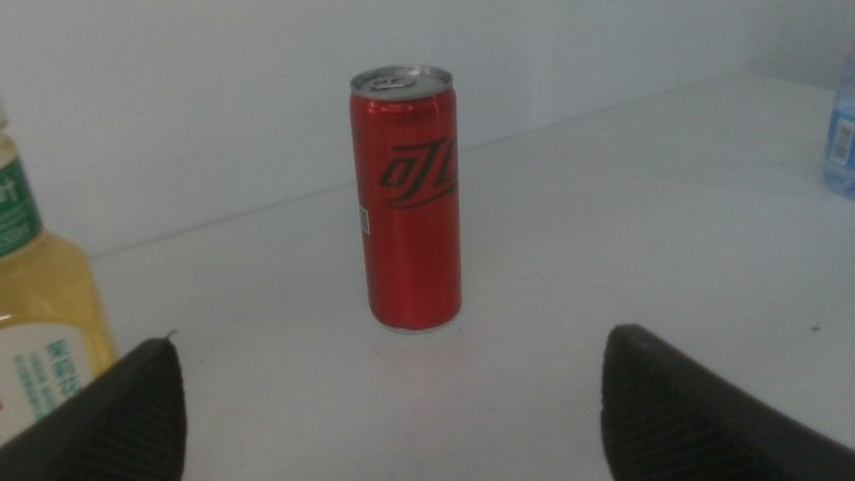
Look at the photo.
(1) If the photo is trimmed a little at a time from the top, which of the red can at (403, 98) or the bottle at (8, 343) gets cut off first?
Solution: The red can.
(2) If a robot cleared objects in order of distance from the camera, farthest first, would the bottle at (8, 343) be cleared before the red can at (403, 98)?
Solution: No.
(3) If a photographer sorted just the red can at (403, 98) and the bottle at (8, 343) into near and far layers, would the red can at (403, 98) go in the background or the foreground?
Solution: The background.
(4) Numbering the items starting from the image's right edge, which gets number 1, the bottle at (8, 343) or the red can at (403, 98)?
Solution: The red can.
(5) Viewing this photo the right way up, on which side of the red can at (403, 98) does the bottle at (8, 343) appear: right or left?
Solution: Left.
